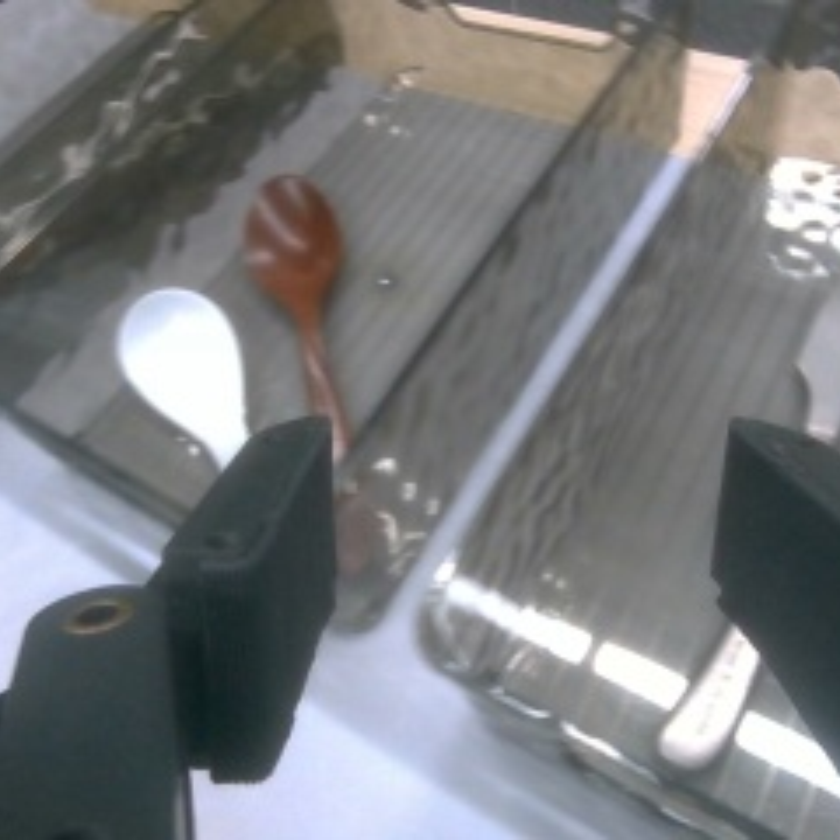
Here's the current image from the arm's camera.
The white spoon at 176,341 should sit in the middle of the final image. Trimming is not allowed, only adding canvas: which side, right or left?
Answer:
left
For someone behind the camera facing the same way, is the white spoon at 176,341 on their left-hand side?
Answer:
yes
